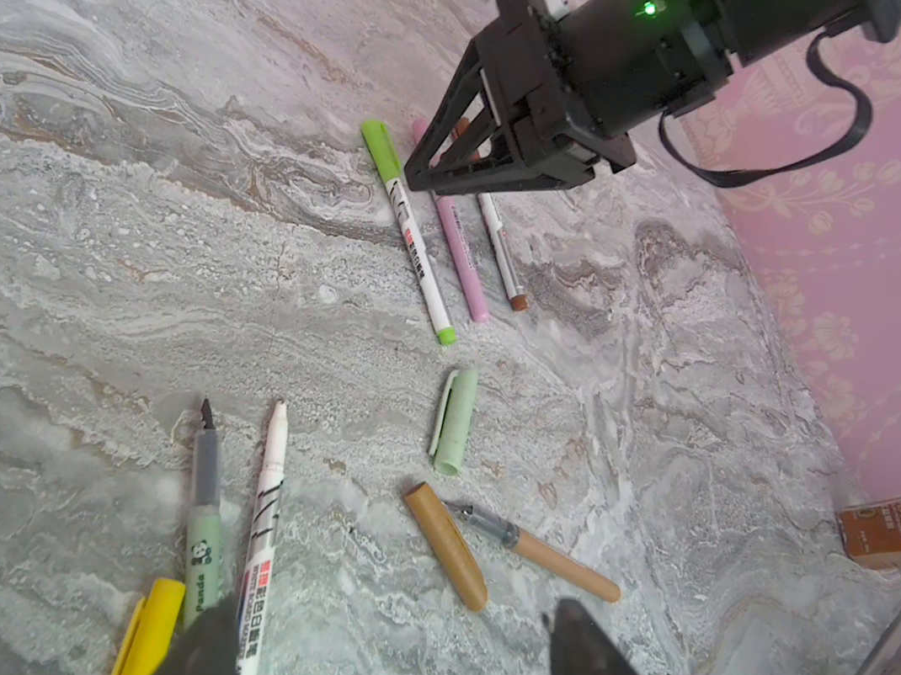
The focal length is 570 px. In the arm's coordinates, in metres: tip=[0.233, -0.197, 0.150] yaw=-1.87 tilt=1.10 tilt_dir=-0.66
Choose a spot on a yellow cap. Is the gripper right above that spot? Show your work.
Yellow cap: pixel (144, 642)
Where the gripper would land: (159, 648)
Offset right in the picture ≈ -0.007 m
Offset up in the picture ≈ 0.002 m
Picture right, in the arm's axes = (cos(yaw), sin(yaw)) = (cos(-1.87), sin(-1.87)) = (-0.295, -0.956)
Picture up, in the arm's axes = (-sin(yaw), cos(yaw)) = (0.956, -0.295)
Move = offset right × picture right + offset up × picture up = -0.007 × (-0.295, -0.956) + 0.002 × (0.956, -0.295) = (0.004, 0.006) m
Target = tip + move = (0.233, -0.197) + (0.004, 0.006) = (0.237, -0.191) m
Length of the move = √(0.004² + 0.006²) = 0.007 m
Lined up (within 0.02 m)? 0.007 < 0.02, so yes
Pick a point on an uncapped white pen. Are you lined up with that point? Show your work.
Uncapped white pen: pixel (262, 510)
Where the gripper would land: (159, 648)
Offset right in the picture ≈ 0.029 m
Offset up in the picture ≈ 0.045 m
Picture right, in the arm's axes = (cos(yaw), sin(yaw)) = (cos(-1.87), sin(-1.87)) = (-0.295, -0.956)
Picture up, in the arm's axes = (-sin(yaw), cos(yaw)) = (0.956, -0.295)
Move = offset right × picture right + offset up × picture up = 0.029 × (-0.295, -0.956) + 0.045 × (0.956, -0.295) = (0.034, -0.041) m
Target = tip + move = (0.233, -0.197) + (0.034, -0.041) = (0.267, -0.238) m
Length of the move = √(0.034² + (-0.041)²) = 0.053 m
Lined up (within 0.02 m)? 0.053 ≥ 0.02, so no
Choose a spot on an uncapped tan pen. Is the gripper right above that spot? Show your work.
Uncapped tan pen: pixel (546, 554)
Where the gripper would land: (159, 648)
Offset right in the picture ≈ 0.187 m
Offset up in the picture ≈ 0.039 m
Picture right, in the arm's axes = (cos(yaw), sin(yaw)) = (cos(-1.87), sin(-1.87)) = (-0.295, -0.956)
Picture up, in the arm's axes = (-sin(yaw), cos(yaw)) = (0.956, -0.295)
Move = offset right × picture right + offset up × picture up = 0.187 × (-0.295, -0.956) + 0.039 × (0.956, -0.295) = (-0.018, -0.190) m
Target = tip + move = (0.233, -0.197) + (-0.018, -0.190) = (0.215, -0.387) m
Length of the move = √((-0.018)² + (-0.190)²) = 0.191 m
Lined up (within 0.02 m)? 0.191 ≥ 0.02, so no
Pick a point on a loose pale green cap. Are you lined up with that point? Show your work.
Loose pale green cap: pixel (454, 420)
Where the gripper would land: (159, 648)
Offset right in the picture ≈ 0.128 m
Offset up in the picture ≈ 0.096 m
Picture right, in the arm's axes = (cos(yaw), sin(yaw)) = (cos(-1.87), sin(-1.87)) = (-0.295, -0.956)
Picture up, in the arm's axes = (-sin(yaw), cos(yaw)) = (0.956, -0.295)
Move = offset right × picture right + offset up × picture up = 0.128 × (-0.295, -0.956) + 0.096 × (0.956, -0.295) = (0.054, -0.151) m
Target = tip + move = (0.233, -0.197) + (0.054, -0.151) = (0.287, -0.348) m
Length of the move = √(0.054² + (-0.151)²) = 0.160 m
Lined up (within 0.02 m)? 0.160 ≥ 0.02, so no
